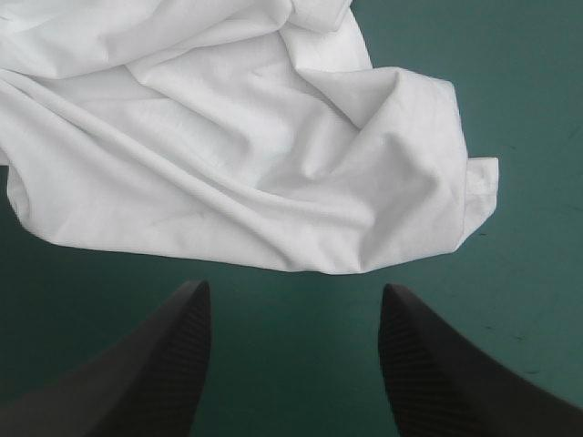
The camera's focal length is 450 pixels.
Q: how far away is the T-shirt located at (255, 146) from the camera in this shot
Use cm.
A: Roughly 27.4 centimeters from the viewpoint.
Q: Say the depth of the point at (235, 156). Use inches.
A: Looks like 10.9 inches.
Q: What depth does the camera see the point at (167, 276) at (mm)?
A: Around 287 millimeters.
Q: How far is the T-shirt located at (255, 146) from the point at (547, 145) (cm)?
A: Close to 17.7 centimeters.
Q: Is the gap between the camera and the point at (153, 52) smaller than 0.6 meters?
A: yes
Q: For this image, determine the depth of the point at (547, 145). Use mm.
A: That's 275 millimeters.
